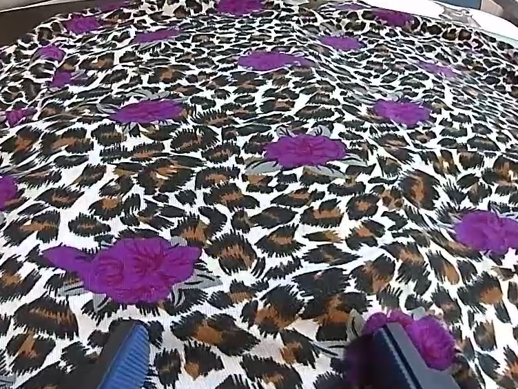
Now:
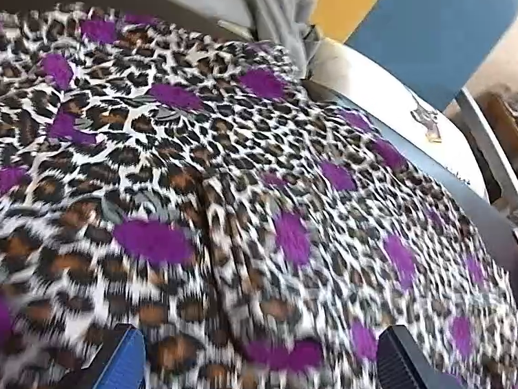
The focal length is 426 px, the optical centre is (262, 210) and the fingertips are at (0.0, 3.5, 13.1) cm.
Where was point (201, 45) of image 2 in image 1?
[172, 1]
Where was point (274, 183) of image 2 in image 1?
[264, 56]
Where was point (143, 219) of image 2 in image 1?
[134, 103]
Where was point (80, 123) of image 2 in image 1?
[75, 74]
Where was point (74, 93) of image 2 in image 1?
[66, 58]
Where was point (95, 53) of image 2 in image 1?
[83, 38]
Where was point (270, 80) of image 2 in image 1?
[245, 0]
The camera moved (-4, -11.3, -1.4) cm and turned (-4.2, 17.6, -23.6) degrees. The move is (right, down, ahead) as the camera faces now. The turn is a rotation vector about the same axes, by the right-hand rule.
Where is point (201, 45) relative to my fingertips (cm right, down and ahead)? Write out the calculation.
In image 1: (172, 1)
Lens distortion: too large to triangulate
Estimated depth ≈ 29.8 cm
Right of the camera ≈ -4.6 cm
Down from the camera ≈ -12.3 cm
From the fingertips = (right, down, depth) - fingertips = (-4.6, -12.3, 29.8) - (0.0, 3.5, 13.1) = (-4.6, -15.8, 16.7) cm
Between the fingers? no
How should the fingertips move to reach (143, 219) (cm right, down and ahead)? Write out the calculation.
In image 1: (134, 103)
Lens distortion: small
Corrected for the turn = (134, 103) rotated by (4.2, -17.6, 23.6) degrees = (44, -27)
Shift in y = -27 - 219 = -246 px
Pixels from centre = -27 - 210 = -237 px
Depth = (focal length · move down - pixels from centre · move ahead) / shift = (426 · (-11.3) - (-237) · (-1.4)) / (-246) = (-4813.8 - 331.8) / (-246) = -5145.6 / (-246) = 20.9 cm
Right of the camera ≈ -6.0 cm
Down from the camera ≈ 0.4 cm
From the fingertips = (right, down, depth) - fingertips = (-6.0, 0.4, 20.9) - (0.0, 3.5, 13.1) = (-6.0, -3.1, 7.8) cm
Between the fingers? no
